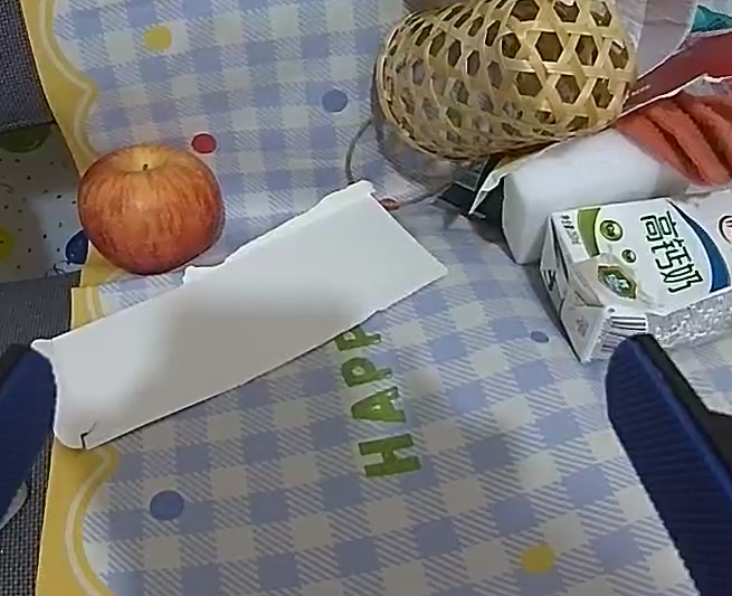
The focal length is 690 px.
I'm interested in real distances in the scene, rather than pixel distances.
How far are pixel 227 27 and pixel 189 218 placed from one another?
0.350 ft

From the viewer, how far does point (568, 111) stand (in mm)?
263

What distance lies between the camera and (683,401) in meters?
0.092

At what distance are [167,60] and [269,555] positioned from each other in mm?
260

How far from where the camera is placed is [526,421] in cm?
28.6

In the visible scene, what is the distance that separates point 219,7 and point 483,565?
0.974ft

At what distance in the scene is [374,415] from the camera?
0.987ft

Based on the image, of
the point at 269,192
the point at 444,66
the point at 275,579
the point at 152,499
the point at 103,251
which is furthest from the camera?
the point at 269,192

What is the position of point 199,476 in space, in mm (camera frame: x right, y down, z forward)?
(-70, 79, 287)

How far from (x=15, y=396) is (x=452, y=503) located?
0.204 meters

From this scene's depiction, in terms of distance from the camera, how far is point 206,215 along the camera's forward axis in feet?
1.232

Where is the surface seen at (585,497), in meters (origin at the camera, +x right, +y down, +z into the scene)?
(0.085, 0.081, 0.256)

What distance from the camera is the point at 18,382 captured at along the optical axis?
9.5 centimetres

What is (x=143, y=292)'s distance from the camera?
1.202ft

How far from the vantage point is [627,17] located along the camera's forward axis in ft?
0.975

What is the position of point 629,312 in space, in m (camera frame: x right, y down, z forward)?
(0.114, 0.010, 0.284)

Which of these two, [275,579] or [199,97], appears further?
[199,97]

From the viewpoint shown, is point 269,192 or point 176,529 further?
point 269,192

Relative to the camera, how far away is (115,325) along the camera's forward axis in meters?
0.353

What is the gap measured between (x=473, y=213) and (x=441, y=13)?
123 millimetres

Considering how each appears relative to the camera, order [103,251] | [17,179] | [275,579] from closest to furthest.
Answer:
[275,579], [103,251], [17,179]

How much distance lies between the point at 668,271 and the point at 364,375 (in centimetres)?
15.1

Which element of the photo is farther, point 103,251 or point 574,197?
point 103,251
